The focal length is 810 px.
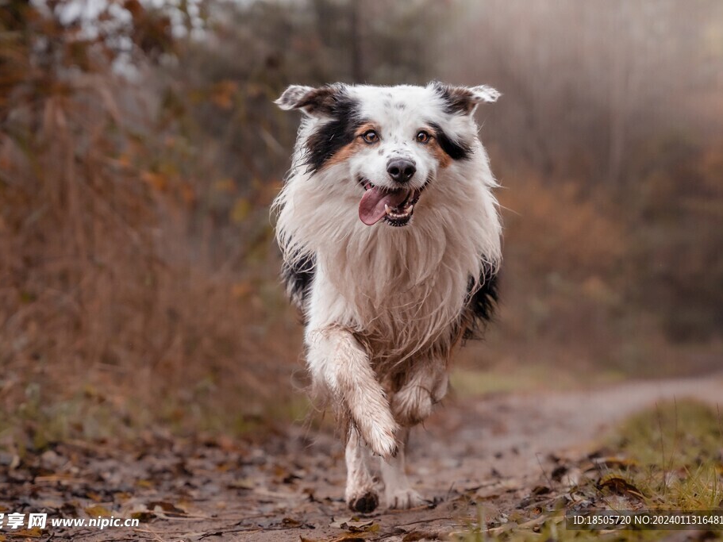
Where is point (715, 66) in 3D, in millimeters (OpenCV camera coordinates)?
(8752, -5063, 19922)

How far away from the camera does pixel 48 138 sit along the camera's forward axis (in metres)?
6.31

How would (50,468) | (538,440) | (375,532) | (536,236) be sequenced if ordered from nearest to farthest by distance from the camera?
1. (375,532)
2. (50,468)
3. (538,440)
4. (536,236)

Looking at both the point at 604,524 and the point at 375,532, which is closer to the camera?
the point at 604,524

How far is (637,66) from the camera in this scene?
21.2 meters

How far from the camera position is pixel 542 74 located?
69.8 ft

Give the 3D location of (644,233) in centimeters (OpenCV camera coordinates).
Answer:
(747, -99, 2134)

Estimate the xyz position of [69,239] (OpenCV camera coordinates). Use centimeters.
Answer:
(-226, -25, 634)

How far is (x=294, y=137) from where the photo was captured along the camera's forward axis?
11435mm

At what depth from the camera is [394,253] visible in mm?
4134

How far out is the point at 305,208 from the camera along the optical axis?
13.8 ft

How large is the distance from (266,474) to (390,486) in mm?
1569

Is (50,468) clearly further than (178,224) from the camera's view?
No

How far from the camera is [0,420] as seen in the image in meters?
5.09

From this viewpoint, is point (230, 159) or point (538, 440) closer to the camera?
point (538, 440)

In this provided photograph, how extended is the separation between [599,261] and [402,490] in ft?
56.3

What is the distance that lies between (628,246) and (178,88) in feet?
51.8

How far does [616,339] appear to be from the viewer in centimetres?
1846

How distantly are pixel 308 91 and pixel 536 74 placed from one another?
18245 mm

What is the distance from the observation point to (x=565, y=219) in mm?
20028

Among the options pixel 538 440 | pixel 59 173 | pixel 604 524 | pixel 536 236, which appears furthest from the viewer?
pixel 536 236

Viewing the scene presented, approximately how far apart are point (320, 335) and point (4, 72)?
3.81 m

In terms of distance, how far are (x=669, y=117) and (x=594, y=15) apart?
3325mm
